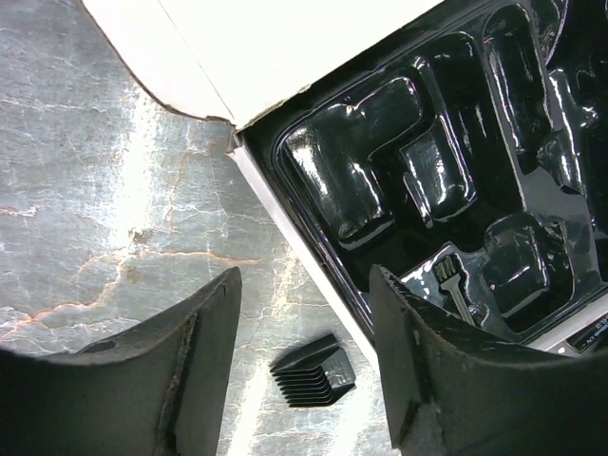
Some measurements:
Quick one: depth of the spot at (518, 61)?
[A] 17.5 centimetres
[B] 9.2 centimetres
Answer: [A]
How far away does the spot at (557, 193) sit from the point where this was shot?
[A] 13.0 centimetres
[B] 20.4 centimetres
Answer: [B]
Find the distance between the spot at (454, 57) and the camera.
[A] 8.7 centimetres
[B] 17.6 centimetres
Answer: [B]
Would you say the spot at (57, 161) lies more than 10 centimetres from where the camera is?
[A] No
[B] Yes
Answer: [B]
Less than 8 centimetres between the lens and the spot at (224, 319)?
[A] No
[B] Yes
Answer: [A]
